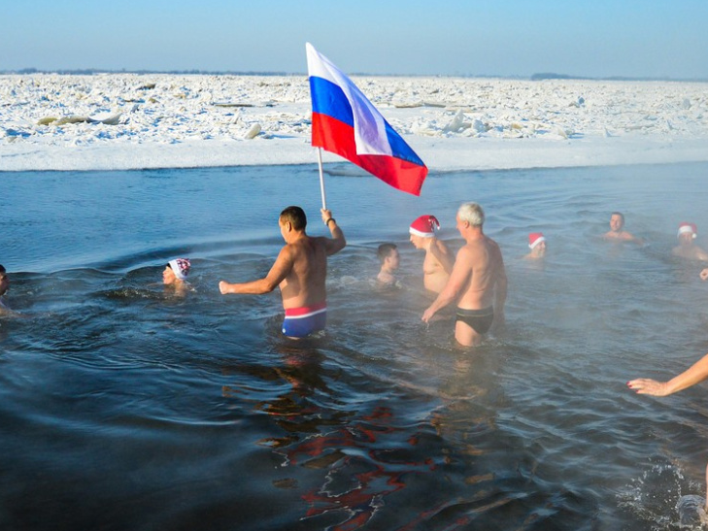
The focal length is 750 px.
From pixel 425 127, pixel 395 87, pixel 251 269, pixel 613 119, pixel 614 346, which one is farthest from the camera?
pixel 395 87

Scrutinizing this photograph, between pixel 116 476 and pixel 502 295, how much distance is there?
435cm

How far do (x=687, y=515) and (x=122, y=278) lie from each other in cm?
725

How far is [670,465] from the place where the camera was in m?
5.19

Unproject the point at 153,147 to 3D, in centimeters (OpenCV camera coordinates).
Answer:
(-570, -337, 2126)

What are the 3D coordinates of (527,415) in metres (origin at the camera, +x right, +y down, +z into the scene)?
(1.35, 1.18, 5.94)

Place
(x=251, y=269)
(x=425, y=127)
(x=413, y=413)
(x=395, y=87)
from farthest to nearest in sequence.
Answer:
(x=395, y=87) → (x=425, y=127) → (x=251, y=269) → (x=413, y=413)

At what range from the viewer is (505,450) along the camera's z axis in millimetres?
5299

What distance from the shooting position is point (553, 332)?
8.18 meters

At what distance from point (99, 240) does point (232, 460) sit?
750 centimetres

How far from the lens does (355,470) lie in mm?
4940

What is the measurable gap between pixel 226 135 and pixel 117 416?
771 inches

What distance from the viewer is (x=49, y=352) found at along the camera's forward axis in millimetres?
7016

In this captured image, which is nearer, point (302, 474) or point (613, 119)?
point (302, 474)

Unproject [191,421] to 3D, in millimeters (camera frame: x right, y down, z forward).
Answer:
(-1226, 1180, 5624)

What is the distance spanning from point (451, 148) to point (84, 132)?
449 inches

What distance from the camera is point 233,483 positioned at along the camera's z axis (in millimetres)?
4723

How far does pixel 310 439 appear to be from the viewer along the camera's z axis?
5.39 meters

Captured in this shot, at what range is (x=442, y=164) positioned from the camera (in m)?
20.1

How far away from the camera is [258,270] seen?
34.5 feet

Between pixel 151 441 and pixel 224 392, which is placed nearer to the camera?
pixel 151 441

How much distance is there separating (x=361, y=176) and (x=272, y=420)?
13.6 m

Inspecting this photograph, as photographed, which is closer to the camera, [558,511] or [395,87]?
[558,511]
